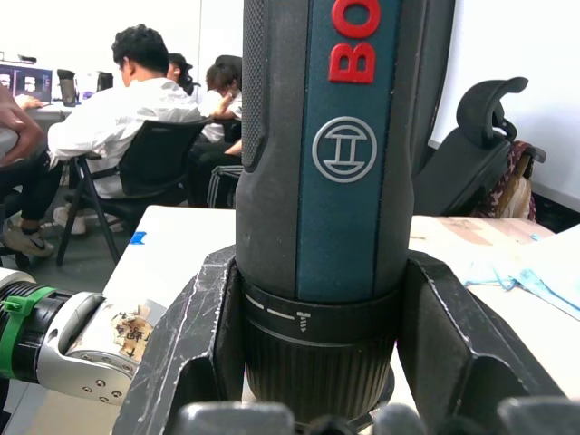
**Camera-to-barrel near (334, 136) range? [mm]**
62 mm

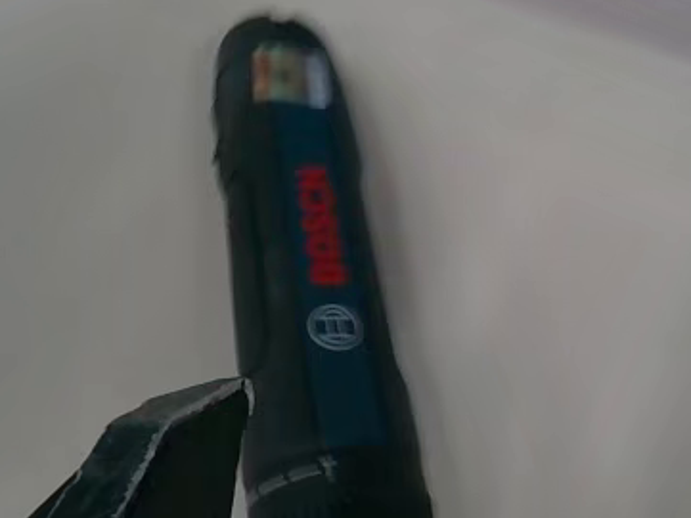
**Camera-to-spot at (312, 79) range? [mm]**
198 mm

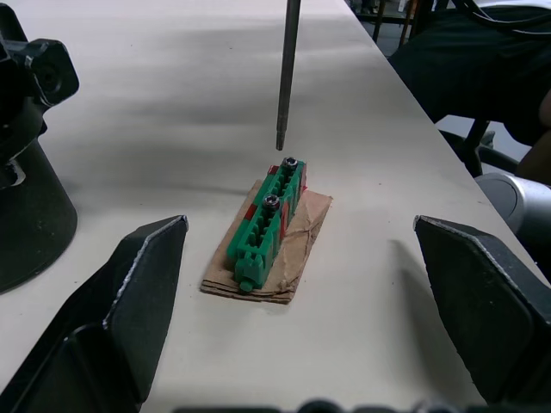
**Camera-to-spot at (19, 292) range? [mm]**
104 mm

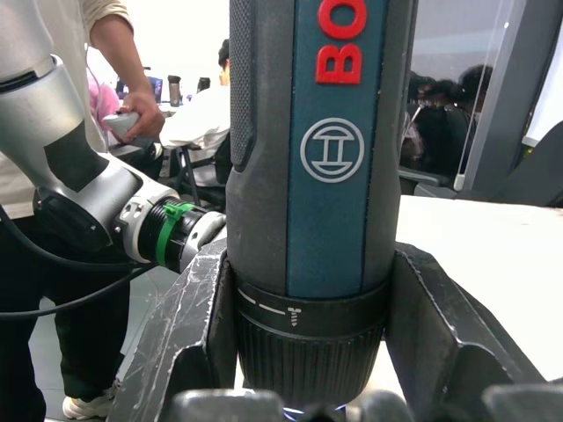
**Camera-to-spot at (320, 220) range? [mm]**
65 mm

